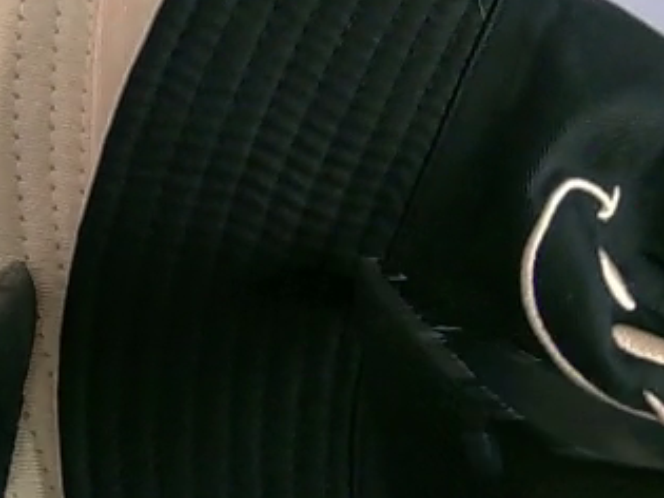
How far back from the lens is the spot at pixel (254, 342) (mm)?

About 144 mm from the camera.

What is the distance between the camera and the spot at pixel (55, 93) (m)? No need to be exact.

It's roughly 0.14 m from the lens.

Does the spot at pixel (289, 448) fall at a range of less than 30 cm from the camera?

Yes.

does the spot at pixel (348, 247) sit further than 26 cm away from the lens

No.

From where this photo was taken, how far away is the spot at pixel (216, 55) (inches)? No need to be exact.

Depth: 5 in.

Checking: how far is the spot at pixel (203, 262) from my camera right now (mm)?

Estimated at 136 mm.

